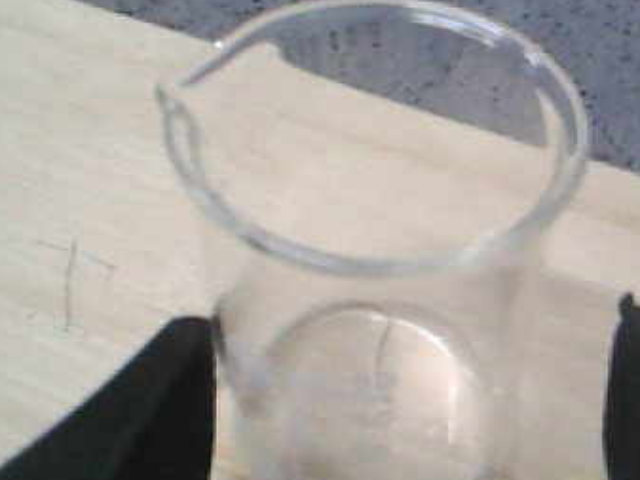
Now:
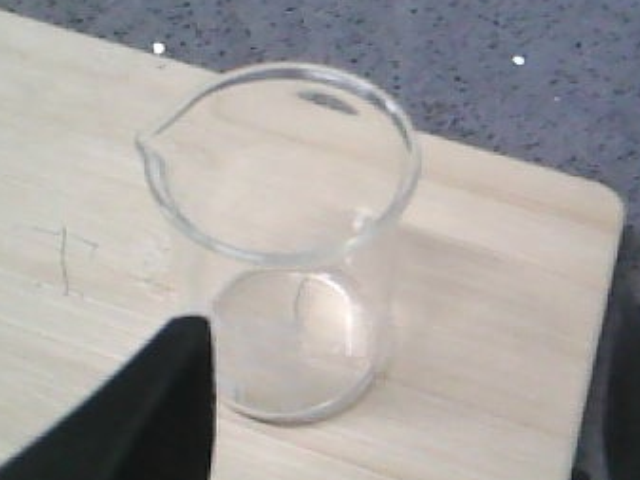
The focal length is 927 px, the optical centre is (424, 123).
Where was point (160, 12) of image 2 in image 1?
[225, 7]
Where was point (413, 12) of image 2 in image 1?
[525, 17]
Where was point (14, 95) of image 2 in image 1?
[34, 81]
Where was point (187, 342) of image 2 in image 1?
on the gripper
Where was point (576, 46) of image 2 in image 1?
out of view
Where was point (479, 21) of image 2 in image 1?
[606, 31]
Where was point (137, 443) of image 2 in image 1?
on the gripper
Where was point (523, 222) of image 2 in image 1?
out of view
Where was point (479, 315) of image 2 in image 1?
out of view
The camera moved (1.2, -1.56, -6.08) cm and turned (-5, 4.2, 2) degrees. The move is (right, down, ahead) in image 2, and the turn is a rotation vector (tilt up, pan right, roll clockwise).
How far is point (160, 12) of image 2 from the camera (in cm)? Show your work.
In image 1: (225, 7)
Lens distortion: small
With the camera's turn undone = (225, 7) rotated by (5, -4.2, -2) degrees = (144, -71)
Parallax in y = -71 - 12 = -83 px
Pixels from centre = -71 - 123 = -194 px
Depth = (focal length * move down - pixels from centre * move ahead) / parallax = (927 * (-1.56) - (-194) * (-6.08)) / (-83) = (-1446.12 - 1179.52) / (-83) = -2625.64 / (-83) = 31.6 cm
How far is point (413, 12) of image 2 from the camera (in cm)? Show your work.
In image 1: (525, 17)
Lens distortion: small
With the camera's turn undone = (525, 17) rotated by (5, -4.2, -2) degrees = (452, -68)
Parallax in y = -68 - 12 = -80 px
Pixels from centre = -68 - 123 = -191 px
Depth = (focal length * move down - pixels from centre * move ahead) / parallax = (927 * (-1.56) - (-191) * (-6.08)) / (-80) = (-1446.12 - 1161.28) / (-80) = -2607.4 / (-80) = 32.6 cm
